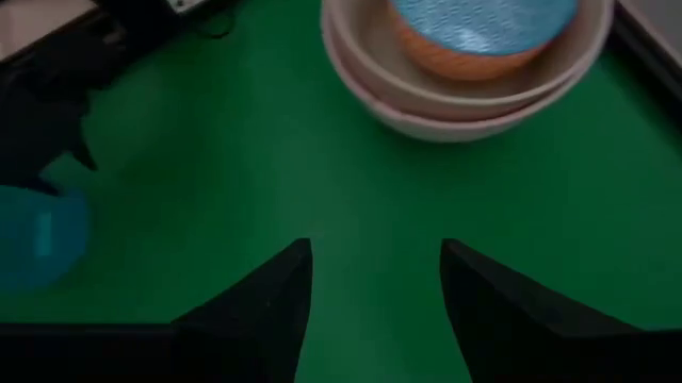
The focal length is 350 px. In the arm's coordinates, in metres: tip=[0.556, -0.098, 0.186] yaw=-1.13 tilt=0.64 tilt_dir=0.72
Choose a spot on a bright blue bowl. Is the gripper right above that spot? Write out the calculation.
Bright blue bowl: at (474, 27)
Spot straight below the gripper: (399, 270)
Gap right in the image ~ 0.054 m
Gap up in the image ~ 0.143 m
Image right, in the arm's axes = (cos(yaw), sin(yaw)) = (cos(-1.13), sin(-1.13)) = (0.427, -0.904)
Image up, in the arm's axes = (-sin(yaw), cos(yaw)) = (0.904, 0.427)
Move = gap right * image right + gap up * image up = 0.054 * (0.427, -0.904) + 0.143 * (0.904, 0.427) = (0.152, 0.012) m
New position = tip + move = (0.556, -0.098) + (0.152, 0.012) = (0.708, -0.086) m
Length of the move = sqrt(0.152**2 + 0.012**2) = 0.152 m
Lined up (within 0.02 m)? 0.152 >= 0.02, so no
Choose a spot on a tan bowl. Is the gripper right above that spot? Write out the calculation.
Tan bowl: at (429, 96)
Spot straight below the gripper: (399, 270)
Gap right in the image ~ 0.025 m
Gap up in the image ~ 0.095 m
Image right, in the arm's axes = (cos(yaw), sin(yaw)) = (cos(-1.13), sin(-1.13)) = (0.427, -0.904)
Image up, in the arm's axes = (-sin(yaw), cos(yaw)) = (0.904, 0.427)
Move = gap right * image right + gap up * image up = 0.025 * (0.427, -0.904) + 0.095 * (0.904, 0.427) = (0.097, 0.018) m
New position = tip + move = (0.556, -0.098) + (0.097, 0.018) = (0.653, -0.080) m
Length of the move = sqrt(0.097**2 + 0.018**2) = 0.099 m
Lined up (within 0.02 m)? 0.099 >= 0.02, so no
